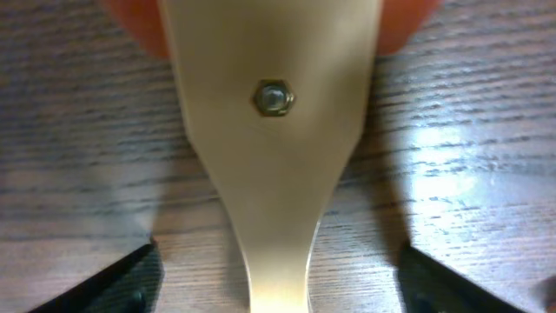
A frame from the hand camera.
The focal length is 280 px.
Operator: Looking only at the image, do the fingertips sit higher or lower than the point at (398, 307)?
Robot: higher
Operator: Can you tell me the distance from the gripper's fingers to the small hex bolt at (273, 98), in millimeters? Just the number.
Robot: 63
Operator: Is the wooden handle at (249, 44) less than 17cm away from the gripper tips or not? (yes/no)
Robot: yes
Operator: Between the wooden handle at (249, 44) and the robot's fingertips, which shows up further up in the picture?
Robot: the wooden handle at (249, 44)
